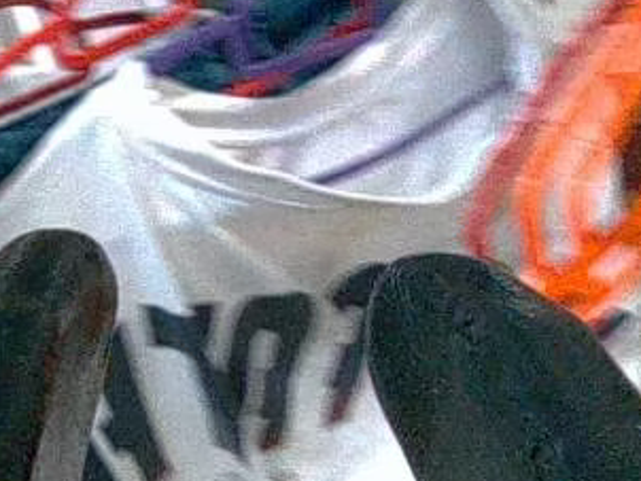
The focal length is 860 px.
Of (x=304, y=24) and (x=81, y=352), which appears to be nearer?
(x=81, y=352)

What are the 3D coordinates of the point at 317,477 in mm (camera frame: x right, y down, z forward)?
(-3, 129, 480)

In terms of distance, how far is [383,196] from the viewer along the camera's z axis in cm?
38.7

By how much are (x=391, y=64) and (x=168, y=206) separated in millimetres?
119

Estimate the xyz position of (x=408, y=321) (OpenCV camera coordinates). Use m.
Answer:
(0.009, 0.009, 0.098)

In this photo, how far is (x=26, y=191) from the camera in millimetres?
338

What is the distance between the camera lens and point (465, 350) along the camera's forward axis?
83mm

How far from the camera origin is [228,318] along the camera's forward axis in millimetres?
399

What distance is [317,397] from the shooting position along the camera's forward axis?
44.7cm

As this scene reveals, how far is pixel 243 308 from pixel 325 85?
10.8 centimetres

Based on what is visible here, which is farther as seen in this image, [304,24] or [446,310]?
[304,24]

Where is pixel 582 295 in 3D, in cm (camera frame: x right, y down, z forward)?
(9.0, 1.9, 32.0)

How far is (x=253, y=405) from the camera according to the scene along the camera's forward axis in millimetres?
434

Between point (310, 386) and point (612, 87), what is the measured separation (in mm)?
208

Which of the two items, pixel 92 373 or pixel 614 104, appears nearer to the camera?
pixel 92 373

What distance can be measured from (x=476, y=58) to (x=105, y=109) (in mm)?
176

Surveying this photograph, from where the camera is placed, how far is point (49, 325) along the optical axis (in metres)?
0.076

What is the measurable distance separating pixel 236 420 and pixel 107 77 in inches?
7.13

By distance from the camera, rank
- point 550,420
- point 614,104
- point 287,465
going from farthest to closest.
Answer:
1. point 287,465
2. point 614,104
3. point 550,420

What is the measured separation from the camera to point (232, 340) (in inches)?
16.02

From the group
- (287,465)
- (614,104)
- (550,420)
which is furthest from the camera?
(287,465)

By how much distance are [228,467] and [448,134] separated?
0.197 meters

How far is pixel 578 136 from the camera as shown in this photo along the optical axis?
1.049 feet
